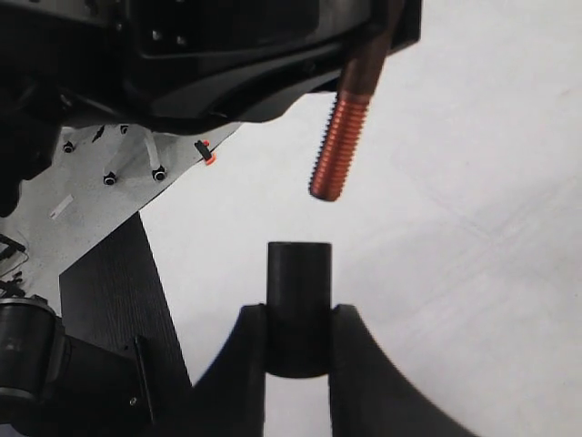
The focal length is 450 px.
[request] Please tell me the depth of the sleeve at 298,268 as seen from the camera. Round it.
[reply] 11 cm
